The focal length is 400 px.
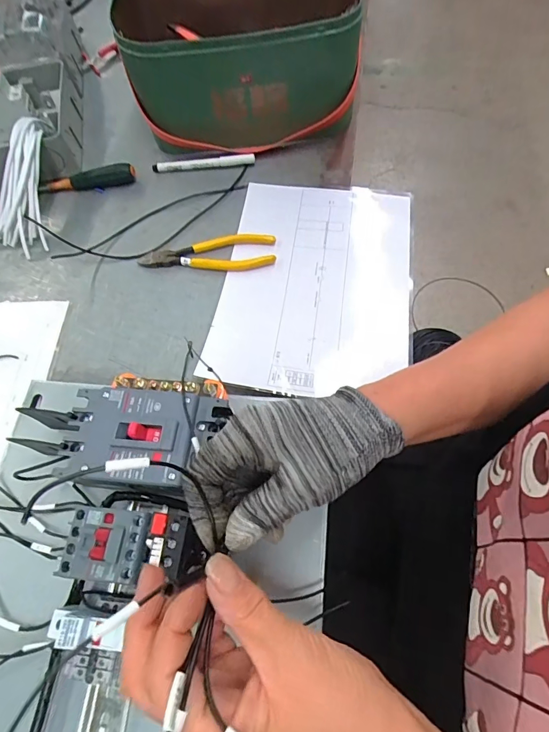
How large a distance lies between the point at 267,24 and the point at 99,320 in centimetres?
52.5

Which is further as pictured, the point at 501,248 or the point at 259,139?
the point at 501,248

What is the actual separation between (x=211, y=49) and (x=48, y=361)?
387 millimetres

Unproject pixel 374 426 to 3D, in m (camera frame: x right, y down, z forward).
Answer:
(0.058, 0.035, 0.236)

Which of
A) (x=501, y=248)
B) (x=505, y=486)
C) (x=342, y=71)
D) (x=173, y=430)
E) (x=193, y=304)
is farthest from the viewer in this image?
(x=501, y=248)

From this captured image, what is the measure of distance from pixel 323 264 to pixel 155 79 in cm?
29.3

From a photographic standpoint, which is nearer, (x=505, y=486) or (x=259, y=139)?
(x=505, y=486)

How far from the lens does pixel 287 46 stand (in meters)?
0.48

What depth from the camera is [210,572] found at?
0.20 m

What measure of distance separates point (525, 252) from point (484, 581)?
1252 mm

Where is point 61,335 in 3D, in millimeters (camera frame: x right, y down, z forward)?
(-238, -34, 449)

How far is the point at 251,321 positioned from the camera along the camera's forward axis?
1.448 ft

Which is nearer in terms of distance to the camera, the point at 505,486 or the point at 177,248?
the point at 505,486

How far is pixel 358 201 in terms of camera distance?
50.8 centimetres

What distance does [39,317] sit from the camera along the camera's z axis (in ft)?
1.51

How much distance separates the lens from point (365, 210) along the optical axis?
50.0 centimetres

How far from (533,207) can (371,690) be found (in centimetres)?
149.8

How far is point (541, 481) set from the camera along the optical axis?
0.20m

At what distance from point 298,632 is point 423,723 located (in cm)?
8.1

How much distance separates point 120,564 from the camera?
26.6cm

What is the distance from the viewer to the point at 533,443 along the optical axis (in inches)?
8.65

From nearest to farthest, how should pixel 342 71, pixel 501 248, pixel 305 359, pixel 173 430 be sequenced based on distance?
pixel 173 430, pixel 305 359, pixel 342 71, pixel 501 248

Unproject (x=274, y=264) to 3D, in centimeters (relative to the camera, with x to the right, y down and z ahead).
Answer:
(0.0, -12.0, 47.4)
